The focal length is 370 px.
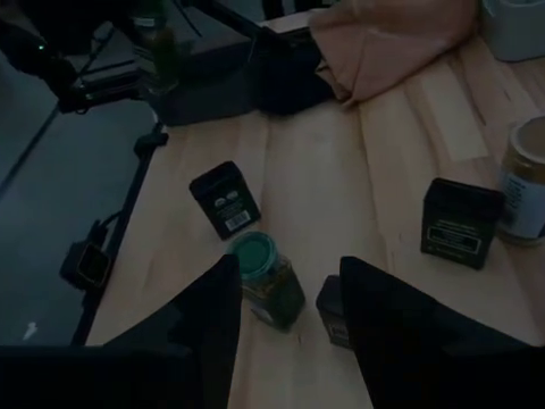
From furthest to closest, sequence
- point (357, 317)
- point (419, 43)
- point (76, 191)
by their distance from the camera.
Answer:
1. point (76, 191)
2. point (419, 43)
3. point (357, 317)

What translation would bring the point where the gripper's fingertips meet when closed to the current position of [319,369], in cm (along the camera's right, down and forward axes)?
(3.5, 12.9, 22.0)

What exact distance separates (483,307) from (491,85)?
1.064ft

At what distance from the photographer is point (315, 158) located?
50.2 centimetres

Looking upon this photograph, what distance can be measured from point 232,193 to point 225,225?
4.5 centimetres

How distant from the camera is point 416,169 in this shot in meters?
0.444

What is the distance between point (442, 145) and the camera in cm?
45.8

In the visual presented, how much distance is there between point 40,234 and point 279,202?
1923 millimetres

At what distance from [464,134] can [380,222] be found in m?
0.166

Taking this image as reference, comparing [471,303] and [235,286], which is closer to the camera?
[235,286]

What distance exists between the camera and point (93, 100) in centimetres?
77.4

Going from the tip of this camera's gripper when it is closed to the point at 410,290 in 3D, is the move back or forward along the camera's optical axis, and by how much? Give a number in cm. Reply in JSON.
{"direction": "back", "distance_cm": 2.8}

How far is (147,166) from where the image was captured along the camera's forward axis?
0.592 meters

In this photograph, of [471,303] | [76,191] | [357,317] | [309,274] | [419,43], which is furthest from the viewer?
[76,191]

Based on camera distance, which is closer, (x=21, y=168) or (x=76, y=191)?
(x=76, y=191)

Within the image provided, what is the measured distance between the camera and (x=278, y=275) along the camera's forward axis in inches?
11.87

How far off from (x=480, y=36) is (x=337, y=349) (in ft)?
1.727

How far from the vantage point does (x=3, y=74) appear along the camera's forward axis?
12.169 feet

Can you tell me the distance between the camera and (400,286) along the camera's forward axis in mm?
83

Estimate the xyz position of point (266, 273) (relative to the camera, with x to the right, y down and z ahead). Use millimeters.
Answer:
(-5, 54, 289)

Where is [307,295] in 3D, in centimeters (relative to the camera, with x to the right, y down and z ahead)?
(3.5, 9.4, 37.8)

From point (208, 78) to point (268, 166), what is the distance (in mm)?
187

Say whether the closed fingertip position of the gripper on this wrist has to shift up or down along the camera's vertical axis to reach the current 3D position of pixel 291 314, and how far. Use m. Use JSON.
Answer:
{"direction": "down", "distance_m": 0.085}

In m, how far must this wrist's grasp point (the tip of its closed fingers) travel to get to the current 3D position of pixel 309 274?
0.290

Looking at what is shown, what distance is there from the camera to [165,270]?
446 mm

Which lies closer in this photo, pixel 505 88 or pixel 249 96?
pixel 505 88

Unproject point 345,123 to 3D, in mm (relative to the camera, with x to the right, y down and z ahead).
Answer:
(105, -116, 532)
